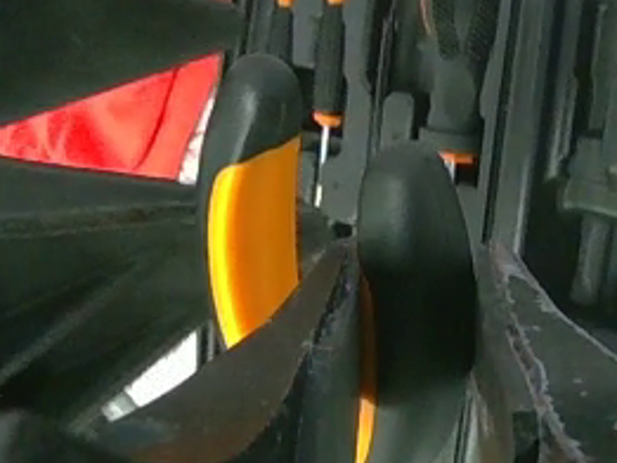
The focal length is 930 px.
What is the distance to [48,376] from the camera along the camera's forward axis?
0.621 ft

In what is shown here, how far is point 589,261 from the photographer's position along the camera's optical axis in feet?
0.94

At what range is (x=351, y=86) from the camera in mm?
342

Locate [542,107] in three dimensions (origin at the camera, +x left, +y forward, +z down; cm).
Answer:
(-7.0, 27.1, -3.7)

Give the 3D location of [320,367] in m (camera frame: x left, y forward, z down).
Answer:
(-0.001, 0.095, 0.013)

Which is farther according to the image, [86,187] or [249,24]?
[249,24]

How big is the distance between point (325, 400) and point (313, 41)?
0.938 feet

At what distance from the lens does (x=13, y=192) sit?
15.6cm

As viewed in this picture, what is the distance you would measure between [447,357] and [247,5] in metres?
0.28

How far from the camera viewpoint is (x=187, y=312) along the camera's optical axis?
19.3cm

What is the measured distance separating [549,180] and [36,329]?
16.2cm

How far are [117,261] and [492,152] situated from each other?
0.15 meters

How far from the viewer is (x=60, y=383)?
0.19 metres

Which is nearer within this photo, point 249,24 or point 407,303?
point 407,303

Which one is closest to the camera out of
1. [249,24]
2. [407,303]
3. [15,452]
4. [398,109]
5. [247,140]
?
[15,452]

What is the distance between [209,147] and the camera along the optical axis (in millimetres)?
151

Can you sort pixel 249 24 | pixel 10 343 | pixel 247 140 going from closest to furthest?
pixel 247 140
pixel 10 343
pixel 249 24

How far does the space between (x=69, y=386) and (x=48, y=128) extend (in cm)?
31.1

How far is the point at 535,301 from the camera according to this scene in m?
0.11

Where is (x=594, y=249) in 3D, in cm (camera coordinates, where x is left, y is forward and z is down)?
(-9.0, 28.6, 0.6)

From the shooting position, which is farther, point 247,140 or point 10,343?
point 10,343

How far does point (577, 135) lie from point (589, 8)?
3.9 cm

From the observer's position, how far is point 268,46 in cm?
37.6
